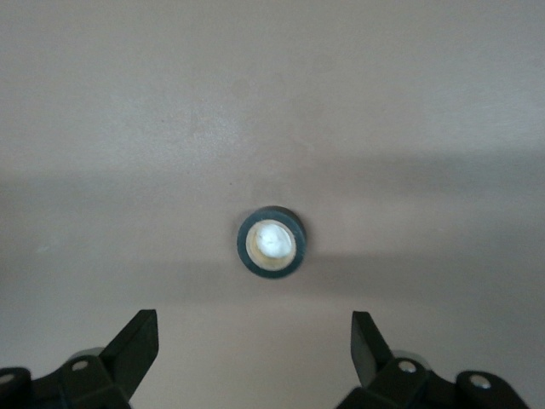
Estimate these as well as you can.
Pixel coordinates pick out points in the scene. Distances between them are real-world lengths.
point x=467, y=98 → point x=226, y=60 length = 17.6cm
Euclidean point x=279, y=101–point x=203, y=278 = 15.5cm
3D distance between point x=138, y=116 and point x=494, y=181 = 27.4cm
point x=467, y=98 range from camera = 23.2cm
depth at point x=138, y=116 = 26.0cm
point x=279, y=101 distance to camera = 24.7cm
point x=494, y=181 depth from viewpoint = 23.9cm
